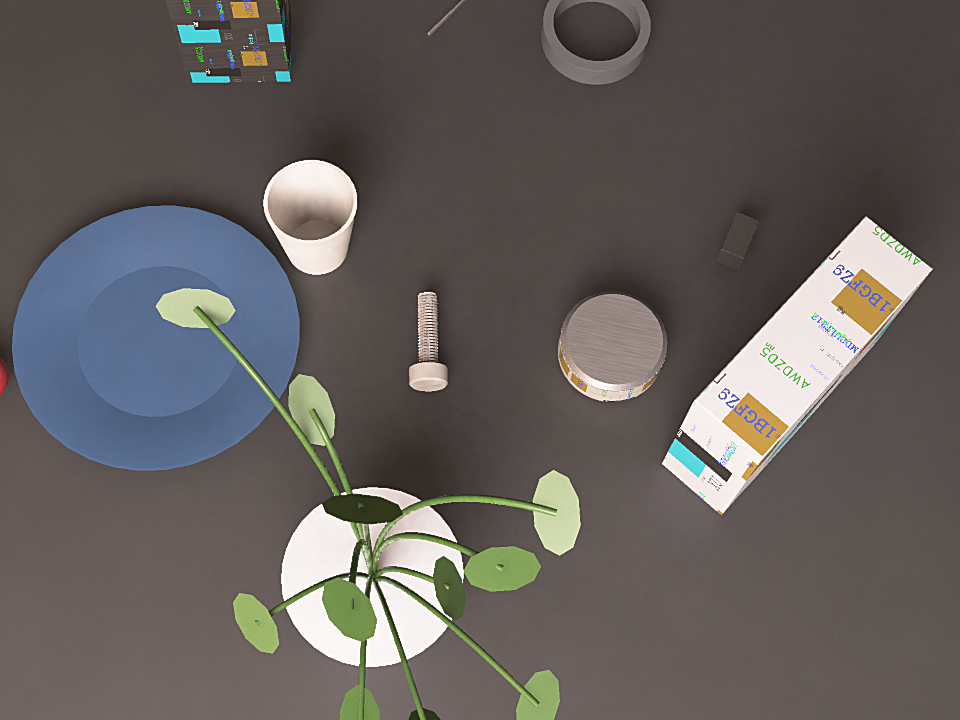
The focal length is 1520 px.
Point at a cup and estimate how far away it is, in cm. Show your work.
Pixel: (312, 214)
Edge pixels: (290, 165), (343, 260)
Span in pixels = √((343 − 290)² + (260 − 165)²) = 109 px
Actual span ≈ 8.8 cm
Depth = focal length × actual span / span in pixels = 1520 × 8.8 / 109 = 122.7 cm
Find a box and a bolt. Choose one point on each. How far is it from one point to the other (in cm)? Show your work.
Box: pixel (793, 364), depth ≈ 107.2 cm
Bolt: pixel (427, 362), depth ≈ 119.5 cm
Gap in the image plane ≈ 26.2 cm
Depth gap = 119.5 − 107.2 = 12.3 cm
Total distance = √(gap in the image plane² + depth gap²) = √(26.2² + 12.3²) = 28.9 cm
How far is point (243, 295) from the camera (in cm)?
123.4
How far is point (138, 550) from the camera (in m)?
1.165
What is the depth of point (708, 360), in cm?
123.7
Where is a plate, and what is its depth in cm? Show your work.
Pixel: (143, 361)
Edge pixels: (13, 338), (298, 338)
Span in pixels = 298 − 13 = 285 px
Actual span ≈ 22.5 cm
Depth = focal length × actual span / span in pixels = 1520 × 22.5 / 285 = 120.0 cm
